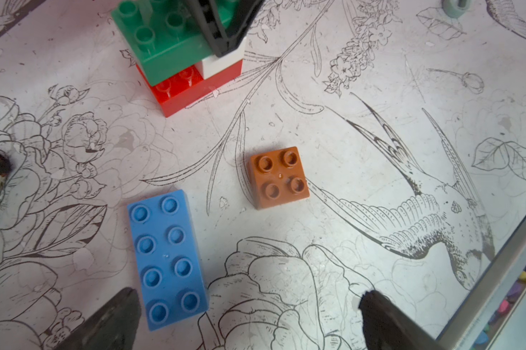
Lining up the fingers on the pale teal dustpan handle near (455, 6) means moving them 189 mm to the right and 112 mm up.
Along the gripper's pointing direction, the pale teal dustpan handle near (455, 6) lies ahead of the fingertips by 200 mm.
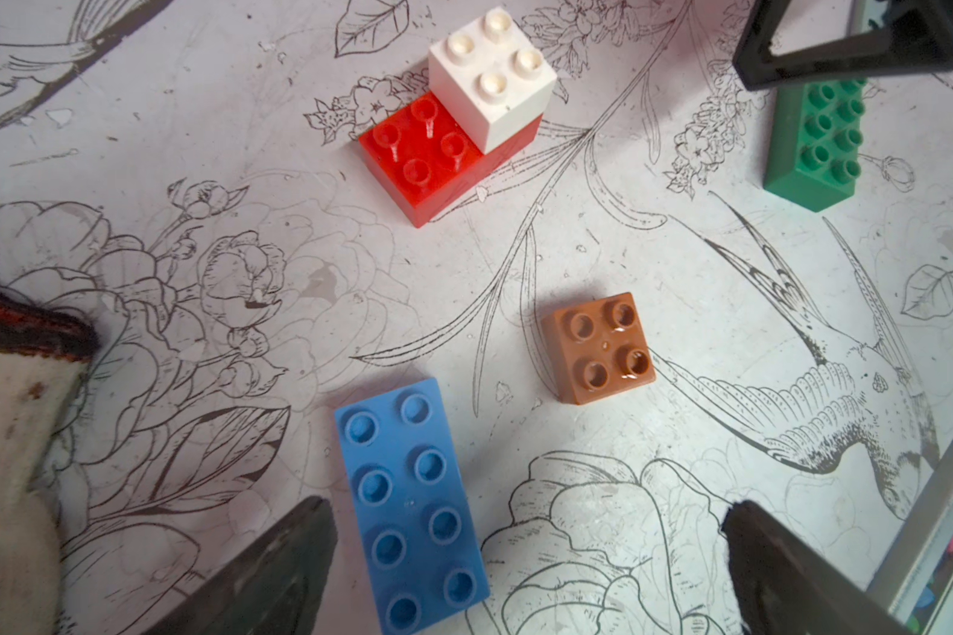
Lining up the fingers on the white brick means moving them 13 mm to the left and 86 mm up.
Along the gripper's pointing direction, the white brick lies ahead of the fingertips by 90 mm.
